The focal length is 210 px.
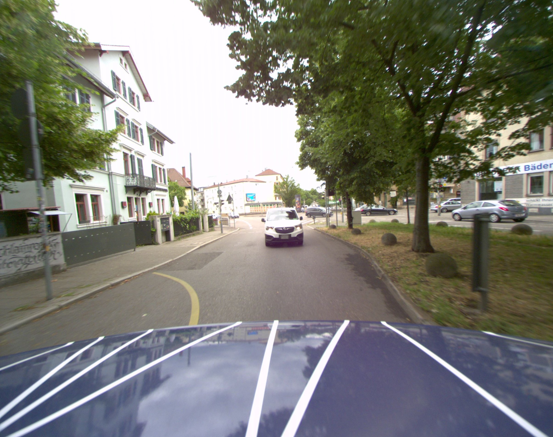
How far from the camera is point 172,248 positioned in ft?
36.3

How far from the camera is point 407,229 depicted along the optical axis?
10908 mm

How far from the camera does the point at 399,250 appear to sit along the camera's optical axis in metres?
6.67

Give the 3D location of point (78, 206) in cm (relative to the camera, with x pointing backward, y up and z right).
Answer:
(-1247, 73, -1174)

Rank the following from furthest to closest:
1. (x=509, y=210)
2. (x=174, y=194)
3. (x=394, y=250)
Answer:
(x=174, y=194) → (x=509, y=210) → (x=394, y=250)

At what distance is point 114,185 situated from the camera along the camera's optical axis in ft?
49.4

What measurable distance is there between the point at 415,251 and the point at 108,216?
700 inches

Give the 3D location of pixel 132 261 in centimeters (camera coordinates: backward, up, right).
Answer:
(-839, -170, -572)

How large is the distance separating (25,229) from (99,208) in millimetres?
4988

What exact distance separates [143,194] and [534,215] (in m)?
31.9

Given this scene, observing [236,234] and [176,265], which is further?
[236,234]

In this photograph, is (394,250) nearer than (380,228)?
Yes

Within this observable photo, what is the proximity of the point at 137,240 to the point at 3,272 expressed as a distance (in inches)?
239

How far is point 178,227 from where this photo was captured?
1405 cm

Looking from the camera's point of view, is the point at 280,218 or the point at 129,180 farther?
the point at 129,180

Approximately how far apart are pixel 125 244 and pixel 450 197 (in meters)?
44.8

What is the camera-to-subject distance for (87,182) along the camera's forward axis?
7134mm

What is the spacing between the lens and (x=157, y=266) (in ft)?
24.8

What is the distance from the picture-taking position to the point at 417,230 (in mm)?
5320

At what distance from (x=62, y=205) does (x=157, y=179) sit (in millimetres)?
11999

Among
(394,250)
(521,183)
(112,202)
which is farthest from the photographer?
(521,183)

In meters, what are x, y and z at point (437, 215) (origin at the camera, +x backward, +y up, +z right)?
(-23.09, 0.37, 17.82)

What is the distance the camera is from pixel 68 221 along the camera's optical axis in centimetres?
1132
